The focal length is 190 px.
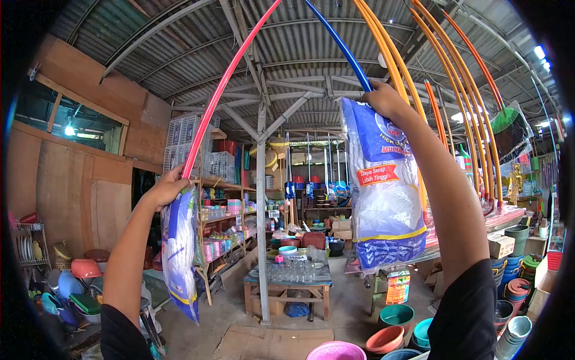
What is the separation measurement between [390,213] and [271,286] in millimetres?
2203

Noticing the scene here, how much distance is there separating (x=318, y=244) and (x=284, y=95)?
7.573ft

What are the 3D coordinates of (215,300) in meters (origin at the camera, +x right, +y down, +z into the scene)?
(-1.059, 1.706, 2.125)

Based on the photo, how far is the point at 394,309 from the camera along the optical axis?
1.364m

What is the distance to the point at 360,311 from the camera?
6.277 feet

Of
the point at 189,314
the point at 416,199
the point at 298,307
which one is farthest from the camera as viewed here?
the point at 298,307

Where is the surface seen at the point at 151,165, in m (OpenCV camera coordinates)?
(-1.894, -0.228, 2.020)

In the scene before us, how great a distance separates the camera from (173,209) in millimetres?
338

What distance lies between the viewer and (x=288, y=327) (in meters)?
1.719

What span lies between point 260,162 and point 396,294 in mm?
2130

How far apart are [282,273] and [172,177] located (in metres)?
2.140

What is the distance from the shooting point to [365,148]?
276 mm

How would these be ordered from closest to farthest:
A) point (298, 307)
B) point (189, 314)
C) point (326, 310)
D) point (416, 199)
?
point (416, 199), point (189, 314), point (326, 310), point (298, 307)

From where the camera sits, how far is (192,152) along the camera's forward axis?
40.1 cm

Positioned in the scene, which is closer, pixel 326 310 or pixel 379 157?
pixel 379 157

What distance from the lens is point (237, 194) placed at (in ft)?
13.300

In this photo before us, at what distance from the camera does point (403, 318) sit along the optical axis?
1247 millimetres

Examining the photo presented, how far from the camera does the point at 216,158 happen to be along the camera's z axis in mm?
2690

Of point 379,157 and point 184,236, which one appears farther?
point 184,236

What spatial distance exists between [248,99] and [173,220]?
2.438 metres

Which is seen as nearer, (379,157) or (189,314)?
(379,157)

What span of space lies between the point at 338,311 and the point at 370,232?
8.125ft

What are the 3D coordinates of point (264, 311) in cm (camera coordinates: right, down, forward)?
(-28.5, 153.3, 178.9)
